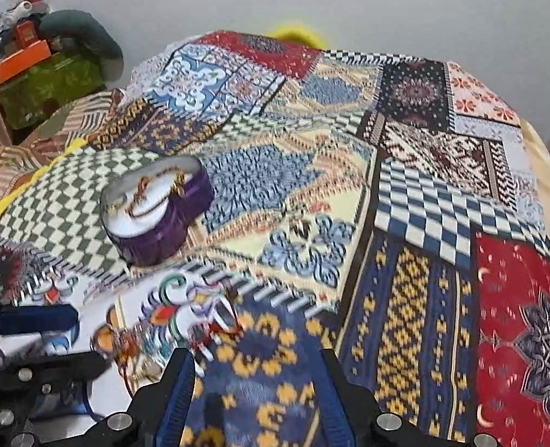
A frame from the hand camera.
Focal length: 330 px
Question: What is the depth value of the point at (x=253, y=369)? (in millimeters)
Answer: The camera is 148 mm from the point at (x=253, y=369).

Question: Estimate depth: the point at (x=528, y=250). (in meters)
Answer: 0.226 m or so.

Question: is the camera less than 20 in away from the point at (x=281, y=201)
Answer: yes

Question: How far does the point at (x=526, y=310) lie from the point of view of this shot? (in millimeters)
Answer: 183 mm or so.

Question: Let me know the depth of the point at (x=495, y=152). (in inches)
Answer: Around 17.3 in.

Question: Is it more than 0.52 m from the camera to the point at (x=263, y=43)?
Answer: yes

